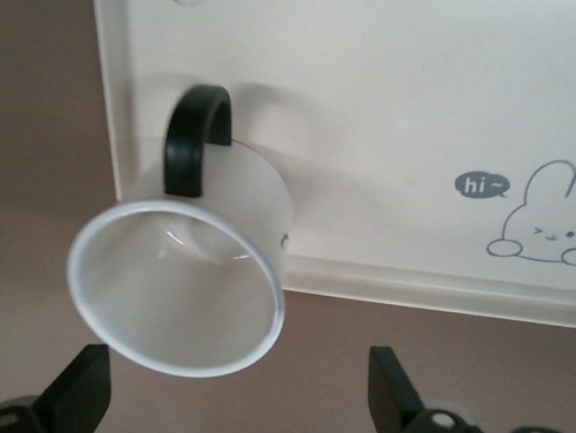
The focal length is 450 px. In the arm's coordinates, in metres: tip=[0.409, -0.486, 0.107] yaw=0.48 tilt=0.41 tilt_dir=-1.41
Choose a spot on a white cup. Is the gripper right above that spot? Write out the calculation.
White cup: at (183, 289)
Spot straight below the gripper: (274, 219)
Error right in the image ≈ -0.046 m
Error up in the image ≈ -0.023 m
Image right, in the arm's axes = (cos(yaw), sin(yaw)) = (cos(0.48), sin(0.48)) = (0.887, 0.462)
Image up, in the arm's axes = (-sin(yaw), cos(yaw)) = (-0.462, 0.887)
Move = error right × image right + error up × image up = -0.046 × (0.887, 0.462) + (-0.023) × (-0.462, 0.887) = (-0.030, -0.042) m
Goal = tip + move = (0.409, -0.486) + (-0.030, -0.042) = (0.379, -0.528) m
Distance to move = √((-0.030)² + (-0.042)²) = 0.052 m
Lined up (within 0.02 m)? 0.052 ≥ 0.02, so no
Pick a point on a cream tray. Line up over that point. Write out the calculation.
Cream tray: at (447, 71)
Spot straight below the gripper: (274, 219)
Error right in the image ≈ 0.084 m
Error up in the image ≈ 0.086 m
Image right, in the arm's axes = (cos(yaw), sin(yaw)) = (cos(0.48), sin(0.48)) = (0.887, 0.462)
Image up, in the arm's axes = (-sin(yaw), cos(yaw)) = (-0.462, 0.887)
Move = error right × image right + error up × image up = 0.084 × (0.887, 0.462) + 0.086 × (-0.462, 0.887) = (0.035, 0.115) m
Goal = tip + move = (0.409, -0.486) + (0.035, 0.115) = (0.444, -0.371) m
Distance to move = √(0.035² + 0.115²) = 0.120 m
Lined up before the move (within 0.02 m)? 0.120 ≥ 0.02, so no
